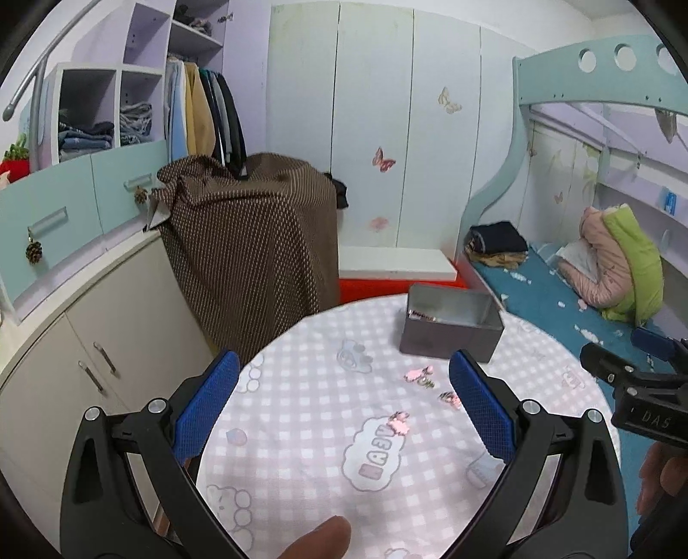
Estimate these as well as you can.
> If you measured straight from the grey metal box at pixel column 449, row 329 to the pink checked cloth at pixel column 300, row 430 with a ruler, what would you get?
22.4 cm
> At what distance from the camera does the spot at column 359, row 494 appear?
18.9 cm
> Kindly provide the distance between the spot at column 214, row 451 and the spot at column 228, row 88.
137.6 cm
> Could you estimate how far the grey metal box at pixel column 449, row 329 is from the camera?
32.5 cm
